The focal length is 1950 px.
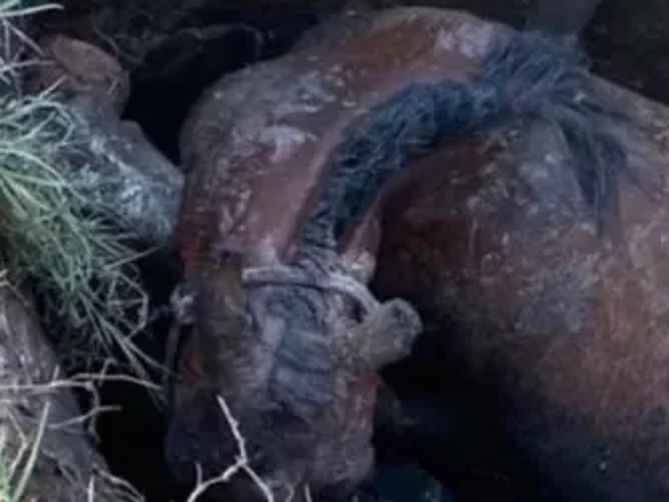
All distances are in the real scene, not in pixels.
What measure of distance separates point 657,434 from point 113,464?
2.79 feet

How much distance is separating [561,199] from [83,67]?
0.74m

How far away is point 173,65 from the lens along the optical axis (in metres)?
3.43

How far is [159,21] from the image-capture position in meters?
3.39

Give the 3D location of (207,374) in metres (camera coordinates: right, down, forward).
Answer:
(-0.17, 0.17, 2.64)

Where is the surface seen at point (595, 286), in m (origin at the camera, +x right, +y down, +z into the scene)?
(0.39, 0.05, 2.88)

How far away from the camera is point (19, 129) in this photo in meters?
2.49

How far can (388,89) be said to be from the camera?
2.80m

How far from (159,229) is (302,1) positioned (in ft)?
3.05

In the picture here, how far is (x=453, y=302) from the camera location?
290 centimetres

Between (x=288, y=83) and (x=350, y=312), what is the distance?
0.42 m

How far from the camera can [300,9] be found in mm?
3552

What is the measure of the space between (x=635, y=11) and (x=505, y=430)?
1.00 metres

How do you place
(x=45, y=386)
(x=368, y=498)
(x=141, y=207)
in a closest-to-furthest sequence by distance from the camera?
(x=45, y=386) → (x=141, y=207) → (x=368, y=498)

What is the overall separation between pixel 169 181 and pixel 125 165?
2.7 inches

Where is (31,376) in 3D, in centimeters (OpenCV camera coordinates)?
(-36, 15, 231)

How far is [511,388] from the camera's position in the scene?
297 centimetres

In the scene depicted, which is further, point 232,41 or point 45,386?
point 232,41

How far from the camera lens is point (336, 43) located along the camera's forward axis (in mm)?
2971

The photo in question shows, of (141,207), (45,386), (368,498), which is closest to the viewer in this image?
(45,386)

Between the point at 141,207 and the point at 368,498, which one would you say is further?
the point at 368,498

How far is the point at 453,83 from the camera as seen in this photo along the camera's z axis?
2.79 meters
